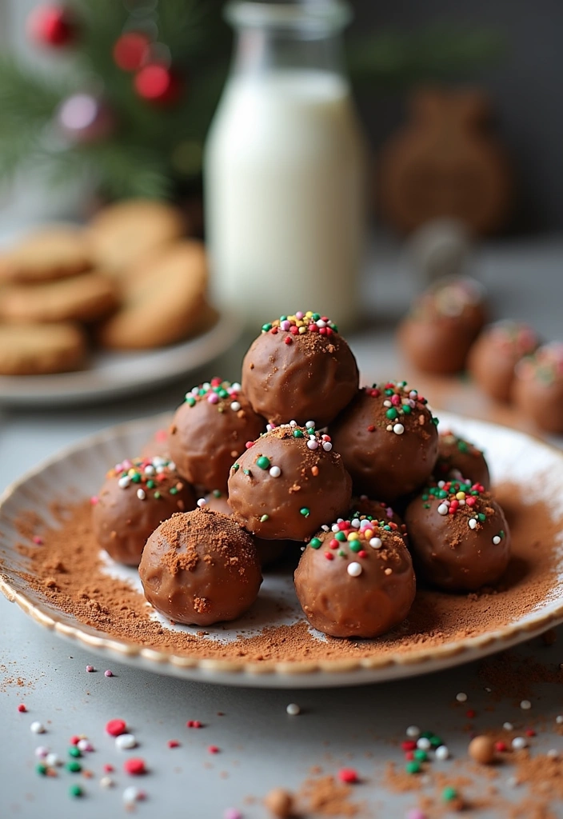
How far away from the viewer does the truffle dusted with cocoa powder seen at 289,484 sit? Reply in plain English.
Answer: 16.5 in or so.
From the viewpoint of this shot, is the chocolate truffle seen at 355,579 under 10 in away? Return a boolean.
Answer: false
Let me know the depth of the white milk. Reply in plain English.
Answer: Roughly 27.0 in.
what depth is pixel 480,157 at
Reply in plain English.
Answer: Close to 34.0 in.
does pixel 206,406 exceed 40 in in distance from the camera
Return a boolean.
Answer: false
